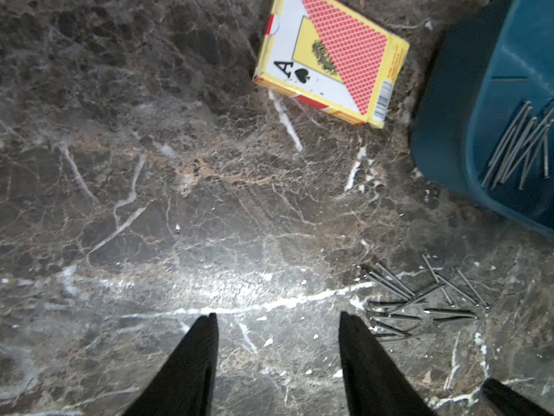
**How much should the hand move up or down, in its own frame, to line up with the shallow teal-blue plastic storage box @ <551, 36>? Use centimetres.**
9.5 centimetres up

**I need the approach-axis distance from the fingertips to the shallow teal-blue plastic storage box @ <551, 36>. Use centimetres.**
20.6 centimetres

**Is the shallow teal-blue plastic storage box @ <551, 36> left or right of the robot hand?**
right

